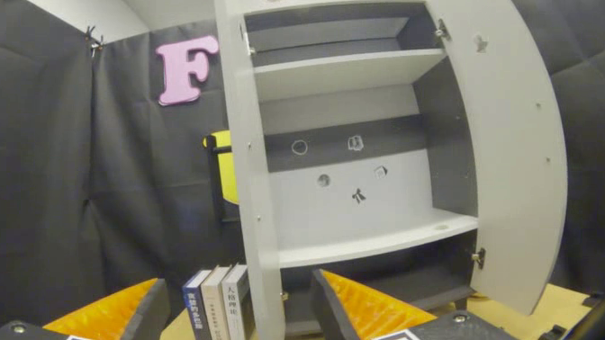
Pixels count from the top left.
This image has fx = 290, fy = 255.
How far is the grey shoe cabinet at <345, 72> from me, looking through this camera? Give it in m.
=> about 0.67 m
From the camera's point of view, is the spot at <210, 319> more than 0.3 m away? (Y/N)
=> Y
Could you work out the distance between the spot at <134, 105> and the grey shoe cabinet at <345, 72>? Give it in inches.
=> about 32 in
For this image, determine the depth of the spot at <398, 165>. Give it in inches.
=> about 34 in
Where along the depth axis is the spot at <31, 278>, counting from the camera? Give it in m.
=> about 0.66 m
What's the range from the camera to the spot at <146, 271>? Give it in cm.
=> about 98 cm
